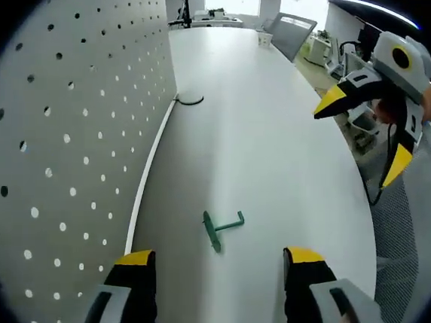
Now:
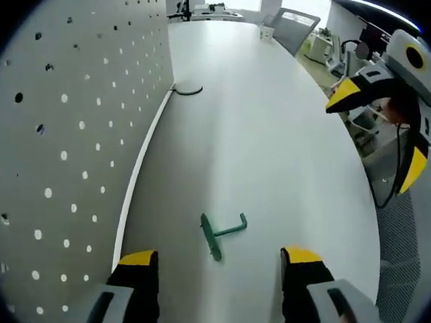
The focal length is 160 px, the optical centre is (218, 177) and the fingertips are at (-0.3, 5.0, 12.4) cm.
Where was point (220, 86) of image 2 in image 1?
[220, 94]
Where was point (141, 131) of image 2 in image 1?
[148, 140]
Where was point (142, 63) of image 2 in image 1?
[148, 77]
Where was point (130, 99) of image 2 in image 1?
[139, 111]
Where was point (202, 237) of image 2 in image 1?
[204, 232]
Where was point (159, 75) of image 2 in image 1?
[163, 87]
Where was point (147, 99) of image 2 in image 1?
[153, 110]
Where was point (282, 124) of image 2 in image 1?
[278, 129]
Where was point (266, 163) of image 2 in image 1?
[262, 165]
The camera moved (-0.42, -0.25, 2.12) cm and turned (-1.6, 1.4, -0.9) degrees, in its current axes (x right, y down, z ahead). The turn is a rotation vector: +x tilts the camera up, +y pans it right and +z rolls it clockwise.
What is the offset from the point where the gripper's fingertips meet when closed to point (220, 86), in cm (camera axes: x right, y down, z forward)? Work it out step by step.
Same point in image 1: (220, 94)
Lens distortion: too large to triangulate
Depth: about 26.8 cm
Right of the camera: about 0.4 cm
Down from the camera: about -17.1 cm
From the fingertips = (right, down, depth) - fingertips = (0.4, -17.1, 26.8) - (-0.3, 5.0, 12.4) = (0.7, -22.1, 14.4) cm
Would closing now pinch that exact spot? no
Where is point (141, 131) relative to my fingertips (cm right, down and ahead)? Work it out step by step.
Same point in image 1: (148, 140)
Lens distortion: too large to triangulate
Depth: about 17.3 cm
Right of the camera: about -9.4 cm
Down from the camera: about -5.6 cm
From the fingertips = (right, down, depth) - fingertips = (-9.4, -5.6, 17.3) - (-0.3, 5.0, 12.4) = (-9.1, -10.6, 4.9) cm
Would closing now pinch that exact spot? no
